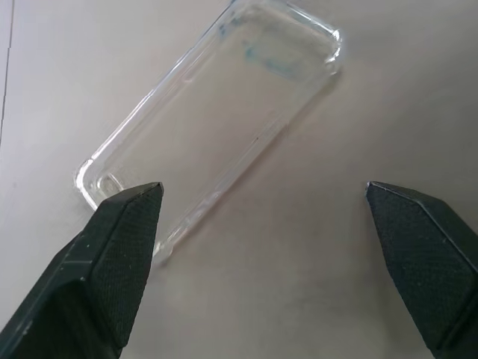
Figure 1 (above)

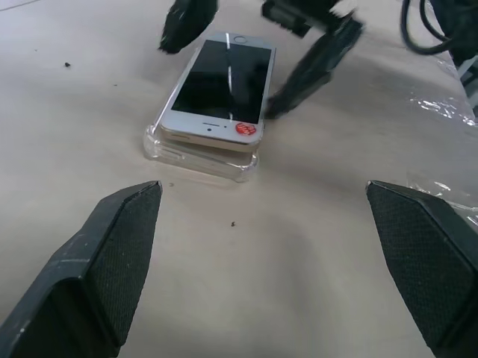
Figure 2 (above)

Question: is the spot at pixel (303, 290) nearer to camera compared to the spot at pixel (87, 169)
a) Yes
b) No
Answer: a) Yes

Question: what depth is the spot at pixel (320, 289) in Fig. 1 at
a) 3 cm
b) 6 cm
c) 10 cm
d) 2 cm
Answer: c) 10 cm

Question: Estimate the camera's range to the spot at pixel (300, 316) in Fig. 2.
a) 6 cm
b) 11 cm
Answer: b) 11 cm

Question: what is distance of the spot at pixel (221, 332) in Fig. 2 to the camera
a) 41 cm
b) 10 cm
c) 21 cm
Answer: b) 10 cm

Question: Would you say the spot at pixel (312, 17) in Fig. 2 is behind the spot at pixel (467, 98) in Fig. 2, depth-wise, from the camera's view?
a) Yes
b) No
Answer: b) No

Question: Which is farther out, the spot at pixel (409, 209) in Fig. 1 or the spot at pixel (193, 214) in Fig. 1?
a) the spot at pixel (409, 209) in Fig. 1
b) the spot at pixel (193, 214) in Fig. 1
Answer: b) the spot at pixel (193, 214) in Fig. 1

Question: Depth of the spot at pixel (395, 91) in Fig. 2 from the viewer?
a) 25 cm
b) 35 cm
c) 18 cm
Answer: a) 25 cm

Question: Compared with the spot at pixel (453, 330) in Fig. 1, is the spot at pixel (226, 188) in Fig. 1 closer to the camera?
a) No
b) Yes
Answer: a) No

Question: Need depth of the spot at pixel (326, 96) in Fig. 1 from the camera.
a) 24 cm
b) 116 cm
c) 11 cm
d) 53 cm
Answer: c) 11 cm

